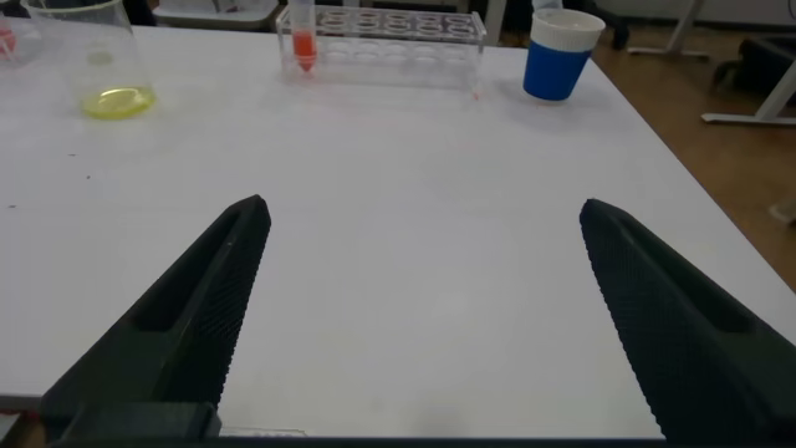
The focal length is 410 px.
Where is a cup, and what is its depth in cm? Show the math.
Pixel: (565, 29)
Edge pixels: (529, 50), (587, 58)
Size in the image = sqrt((587 - 529)^2 + (58 - 50)^2) = 59 px
Actual size: about 6.4 cm
Depth = focal length * actual size / size in the image = 410 * 6.4 / 59 = 44.5 cm
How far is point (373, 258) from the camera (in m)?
0.301
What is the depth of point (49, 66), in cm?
50.3
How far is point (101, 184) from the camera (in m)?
0.345
